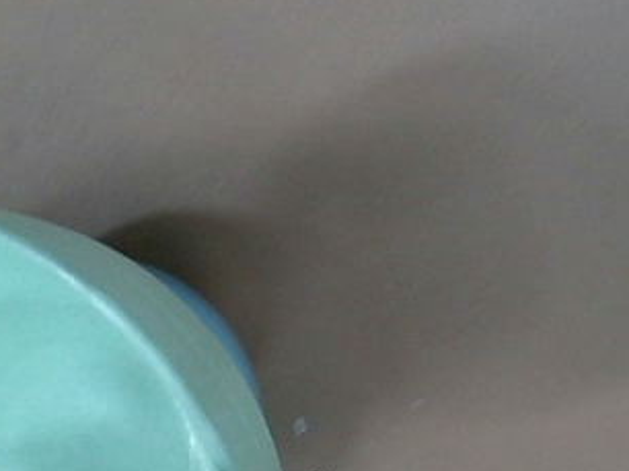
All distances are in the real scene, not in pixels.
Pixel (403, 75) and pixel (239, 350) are 11.5 cm apart.
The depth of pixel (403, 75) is 26.8 cm.
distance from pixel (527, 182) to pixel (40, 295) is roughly 16.7 cm
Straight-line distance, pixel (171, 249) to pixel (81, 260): 16.1 cm.
